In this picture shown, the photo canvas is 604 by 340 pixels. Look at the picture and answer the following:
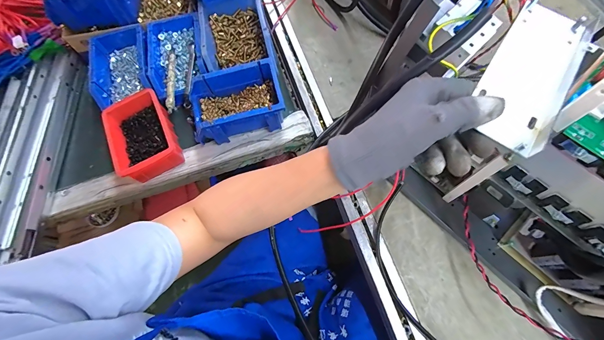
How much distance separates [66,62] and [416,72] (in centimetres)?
67.8

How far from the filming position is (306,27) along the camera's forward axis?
0.64 m

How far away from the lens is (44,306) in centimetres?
18.4

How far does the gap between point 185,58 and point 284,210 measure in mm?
408

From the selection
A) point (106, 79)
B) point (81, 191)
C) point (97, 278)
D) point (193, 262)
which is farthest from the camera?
point (106, 79)

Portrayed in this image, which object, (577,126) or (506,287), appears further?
(506,287)

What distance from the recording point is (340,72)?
57.7 centimetres

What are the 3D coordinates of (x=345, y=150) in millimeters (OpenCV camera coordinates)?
(38, -17, 247)

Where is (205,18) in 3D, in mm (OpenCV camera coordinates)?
(-188, -296, 552)

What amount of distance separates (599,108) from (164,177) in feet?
1.83

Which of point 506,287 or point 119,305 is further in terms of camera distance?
point 506,287

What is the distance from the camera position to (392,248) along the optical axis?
1.457 feet

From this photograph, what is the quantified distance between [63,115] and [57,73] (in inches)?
3.70

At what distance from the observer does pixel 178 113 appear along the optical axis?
53.9 centimetres

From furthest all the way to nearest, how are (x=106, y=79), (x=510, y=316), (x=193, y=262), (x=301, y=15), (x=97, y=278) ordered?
(x=301, y=15) > (x=106, y=79) > (x=510, y=316) > (x=193, y=262) > (x=97, y=278)

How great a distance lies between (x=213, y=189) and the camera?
1.107 ft

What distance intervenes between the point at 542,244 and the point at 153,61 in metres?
0.69

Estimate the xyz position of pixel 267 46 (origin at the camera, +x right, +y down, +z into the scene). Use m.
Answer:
(-0.060, -0.216, 0.496)

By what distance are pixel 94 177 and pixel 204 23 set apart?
348 millimetres

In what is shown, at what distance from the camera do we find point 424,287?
41.8cm

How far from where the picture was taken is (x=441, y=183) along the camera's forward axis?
1.506 feet

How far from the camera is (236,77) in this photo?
0.49 metres

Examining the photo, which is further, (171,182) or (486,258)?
(171,182)
